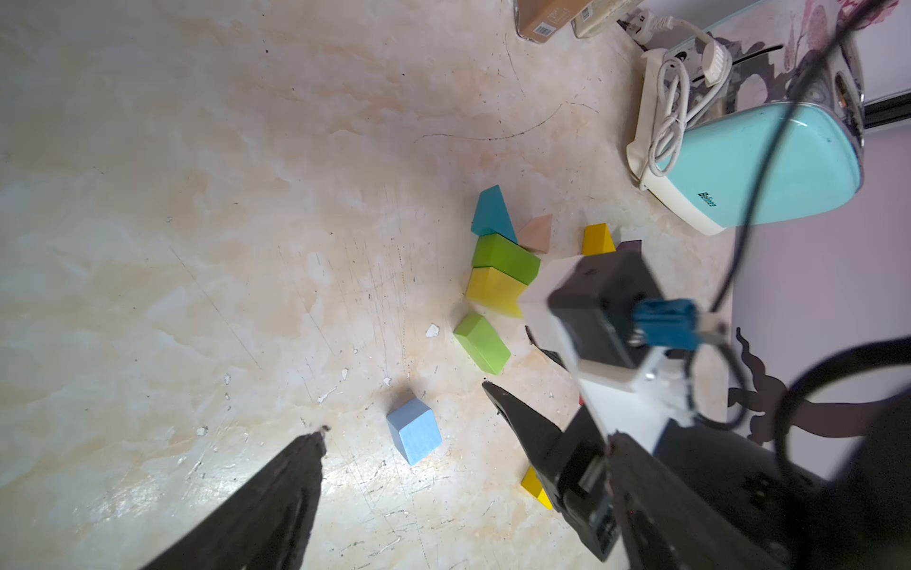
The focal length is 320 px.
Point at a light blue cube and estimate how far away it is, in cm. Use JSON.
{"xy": [414, 437], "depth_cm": 24.4}
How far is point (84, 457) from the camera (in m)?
0.174
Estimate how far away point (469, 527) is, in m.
0.303
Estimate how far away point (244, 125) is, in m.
0.216
